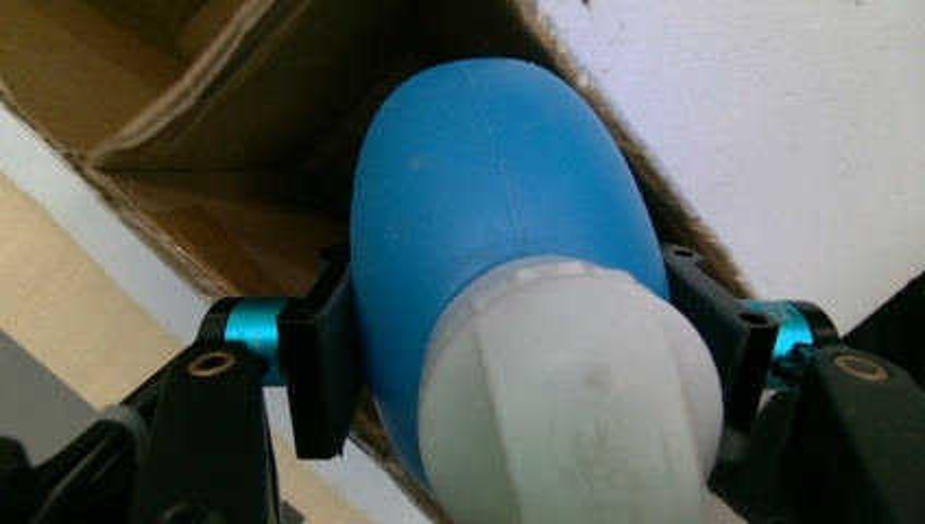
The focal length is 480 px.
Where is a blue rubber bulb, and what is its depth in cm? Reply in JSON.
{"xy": [496, 182], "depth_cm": 8.1}
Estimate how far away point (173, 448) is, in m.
0.056
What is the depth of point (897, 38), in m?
0.265
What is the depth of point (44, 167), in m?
0.266
